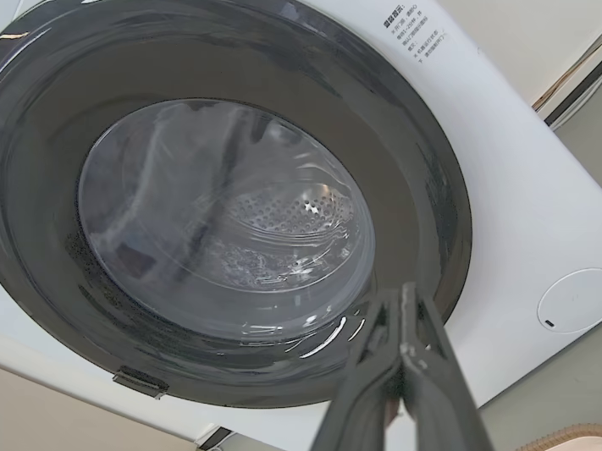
| point (361, 278)-point (433, 111) closer to camera | Point (433, 111) |
| closer one (point (570, 212), point (123, 43)) | Point (123, 43) |
| point (135, 164) depth value | 44 centimeters |
| point (185, 4) observed depth | 30 centimeters |
| point (437, 165) depth value | 34 centimeters |
| direct distance point (433, 111)–point (135, 164) | 29 centimeters |
